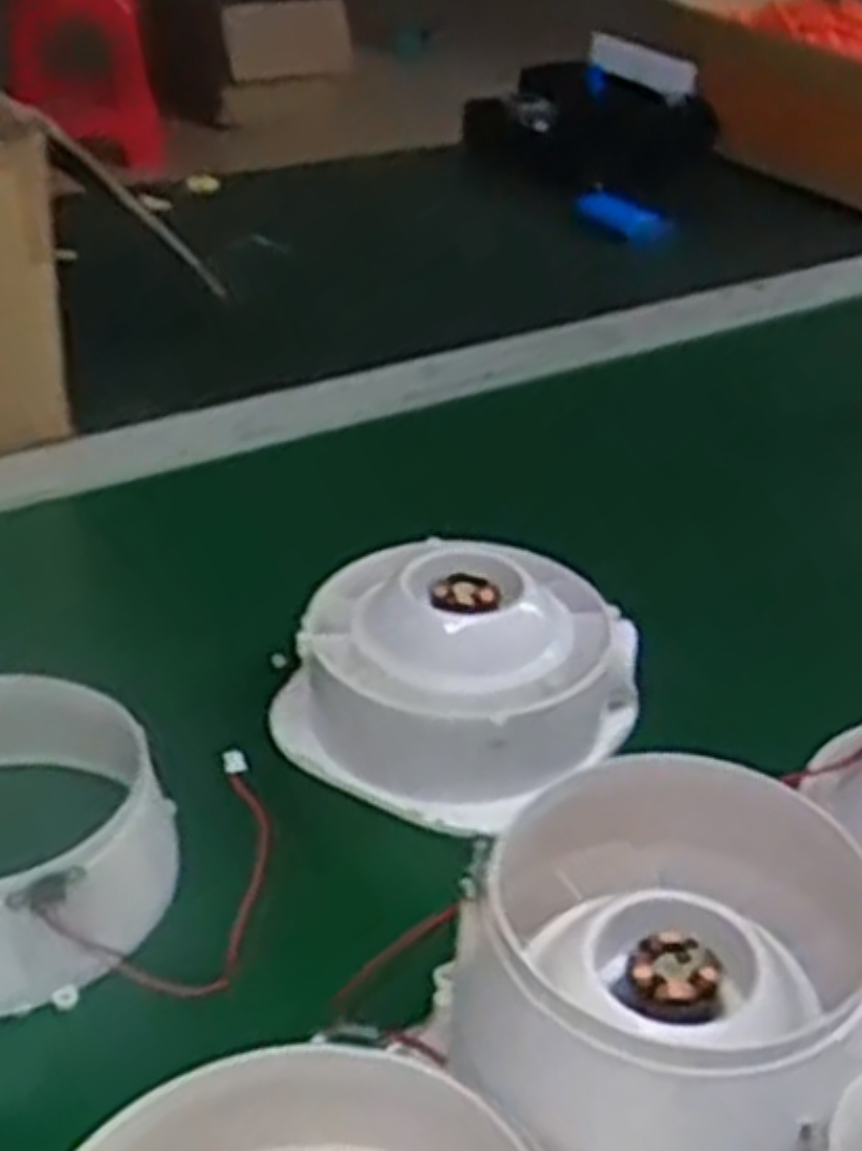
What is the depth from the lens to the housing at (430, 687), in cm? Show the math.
Edge pixels: (269, 706), (638, 706)
Real span parallel to the image plane ≈ 15.9 cm
Span in the image = 638 - 269 = 369 px
Focal length ≈ 1450 px
Distance from the camera = focal length · real span / span in the image = 1450 · 15.9 / 369 = 62.5 cm
